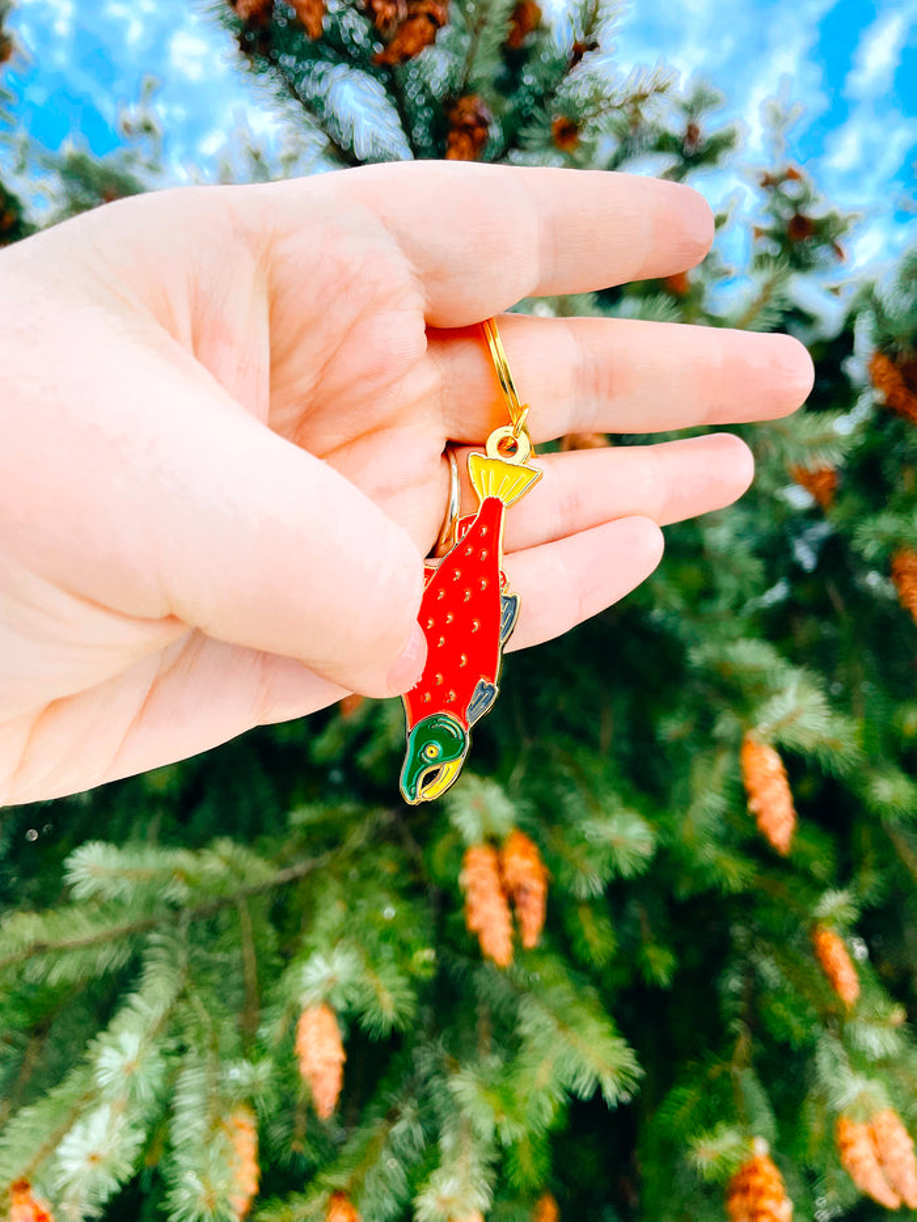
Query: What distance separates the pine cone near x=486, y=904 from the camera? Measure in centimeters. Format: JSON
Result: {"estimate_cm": 55.7}
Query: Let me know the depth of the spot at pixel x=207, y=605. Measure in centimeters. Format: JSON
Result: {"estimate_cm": 42.4}
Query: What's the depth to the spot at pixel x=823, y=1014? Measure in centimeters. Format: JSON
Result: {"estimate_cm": 59.8}
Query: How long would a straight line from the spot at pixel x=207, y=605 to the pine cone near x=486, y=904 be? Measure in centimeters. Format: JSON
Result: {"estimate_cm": 25.9}
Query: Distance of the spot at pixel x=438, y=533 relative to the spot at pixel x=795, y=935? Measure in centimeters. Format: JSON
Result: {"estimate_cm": 36.9}
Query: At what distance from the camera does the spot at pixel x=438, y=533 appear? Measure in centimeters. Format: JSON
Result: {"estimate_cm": 62.5}
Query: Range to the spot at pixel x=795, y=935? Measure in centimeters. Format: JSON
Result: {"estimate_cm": 63.8}
